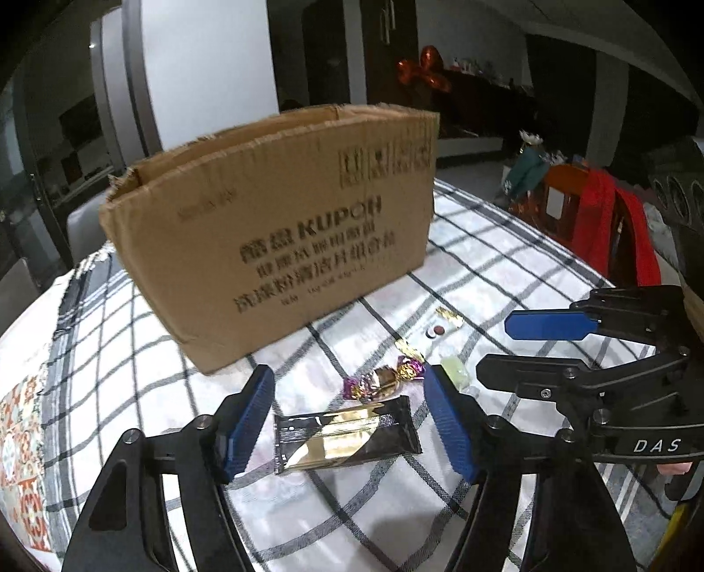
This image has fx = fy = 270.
> Depth estimate for the surface at <239, 267>, please. Measure in mm.
152 mm
> Depth estimate for the surface at <163, 170>, please. Measure in mm.
189 mm
> Depth estimate for the surface at <405, 330>, please. Measure in mm.
215 mm
> Depth estimate for the surface at <405, 296>, please. Measure in mm.
242 mm
> Depth estimate for the surface at <460, 102>, please. Measure in mm.
2197 mm
